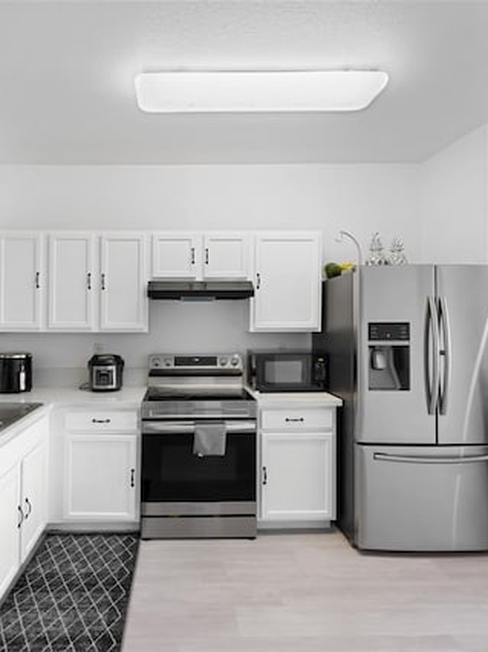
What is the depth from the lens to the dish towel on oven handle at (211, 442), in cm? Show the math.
Edge pixels: (209, 422), (209, 456)
True size parallel to the image plane ≈ 21.2 cm
Apparent size = 456 - 422 = 34 px
Focal length ≈ 500 px
Depth = focal length · true size / apparent size = 500 · 21.2 / 34 = 311.8 cm
